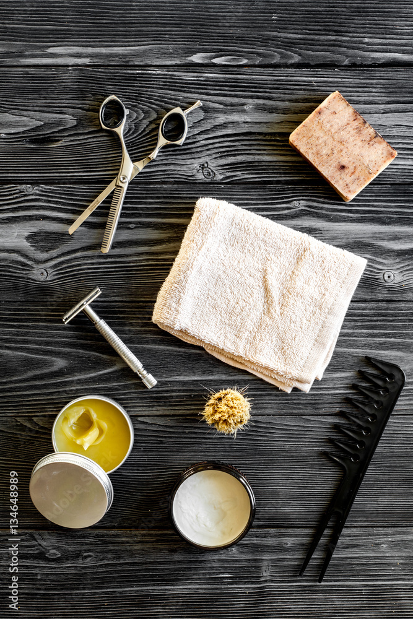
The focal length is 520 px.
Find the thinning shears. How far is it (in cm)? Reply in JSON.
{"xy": [129, 168], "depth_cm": 47.3}
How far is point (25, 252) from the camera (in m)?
0.485
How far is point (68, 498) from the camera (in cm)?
44.5
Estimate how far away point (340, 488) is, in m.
0.494
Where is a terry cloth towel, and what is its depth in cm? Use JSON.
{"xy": [258, 294], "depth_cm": 47.4}
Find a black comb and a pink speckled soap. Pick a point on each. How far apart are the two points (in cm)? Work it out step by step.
Black comb: pixel (359, 445), depth ≈ 49.3 cm
Pink speckled soap: pixel (342, 146), depth ≈ 47.0 cm
Difference in the image plane ≈ 27.6 cm
Depth difference = 49.3 - 47.0 = 2.3 cm
Distance = sqrt(difference in the image plane^2 + depth difference^2) = sqrt(27.6^2 + 2.3^2) = 27.7 cm
